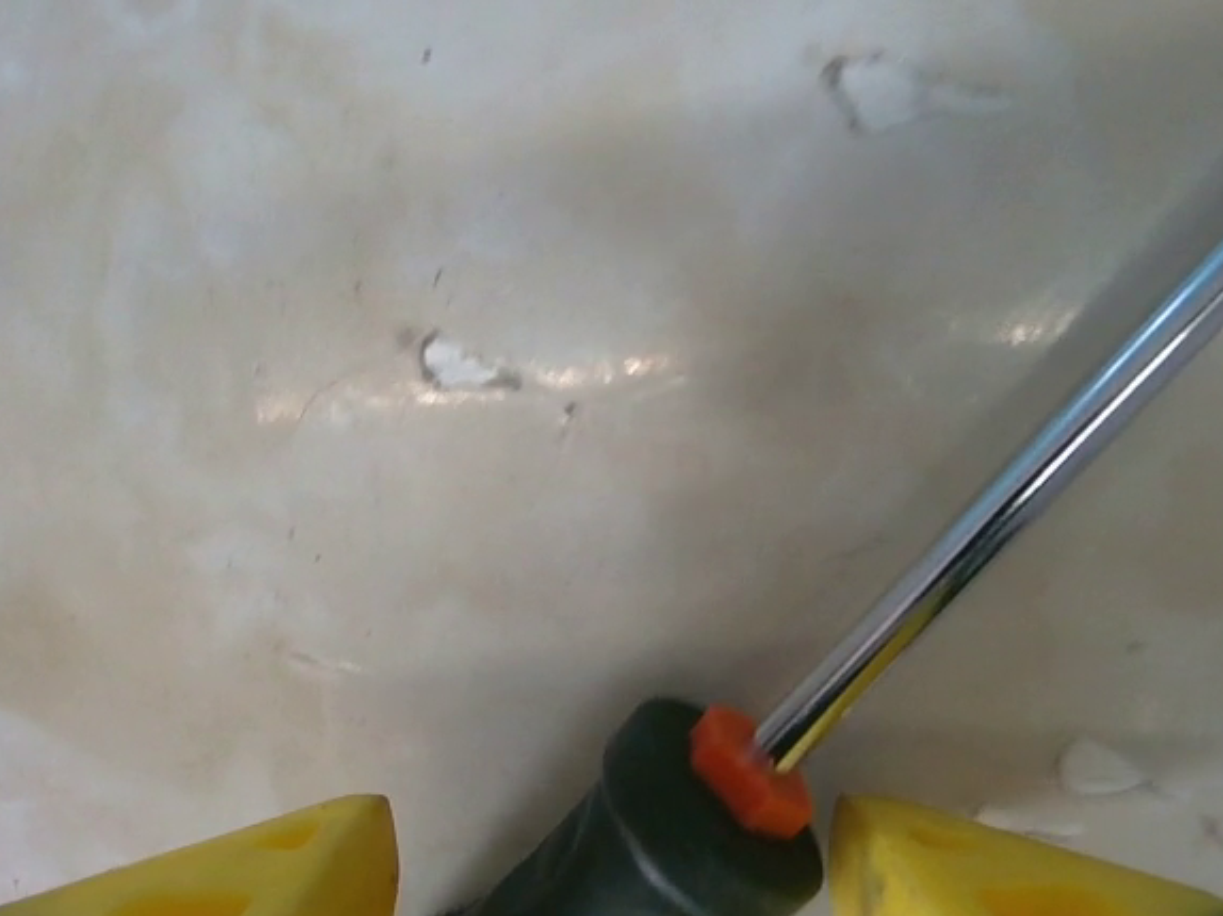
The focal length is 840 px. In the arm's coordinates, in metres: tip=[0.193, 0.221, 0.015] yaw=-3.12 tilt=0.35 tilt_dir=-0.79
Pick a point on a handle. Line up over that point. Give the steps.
Handle: pixel (661, 831)
Where the gripper would land: (613, 836)
Offset right in the image ≈ 0.007 m
Offset up in the image ≈ 0.006 m
Image right, in the arm's axes = (cos(yaw), sin(yaw)) = (cos(-3.12), sin(-3.12)) = (-1.000, -0.022)
Image up, in the arm's axes = (-sin(yaw), cos(yaw)) = (0.022, -1.000)
Move = offset right × image right + offset up × image up = 0.007 × (-1.000, -0.022) + 0.006 × (0.022, -1.000) = (-0.007, -0.006) m
Target = tip + move = (0.193, 0.221) + (-0.007, -0.006) = (0.186, 0.215) m
Length of the move = √((-0.007)² + (-0.006)²) = 0.009 m
Lined up before the move (within 0.02 m)? 0.009 < 0.02, so yes
